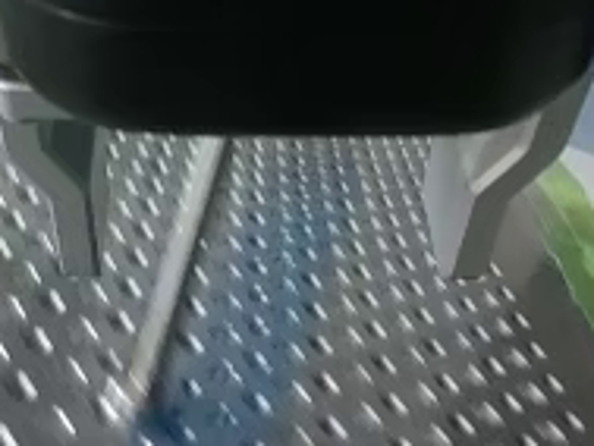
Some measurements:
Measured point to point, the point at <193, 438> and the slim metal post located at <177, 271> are 42 millimeters apart.
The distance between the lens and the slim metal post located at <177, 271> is 220 millimeters.
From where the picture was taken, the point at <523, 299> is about 376 millimeters away.
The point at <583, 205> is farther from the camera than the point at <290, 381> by 255 millimeters.
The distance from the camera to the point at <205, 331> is 274 millimeters.
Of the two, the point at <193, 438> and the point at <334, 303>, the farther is the point at <334, 303>.
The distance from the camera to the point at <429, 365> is 303 millimeters.
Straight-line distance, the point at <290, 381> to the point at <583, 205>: 301 millimeters.
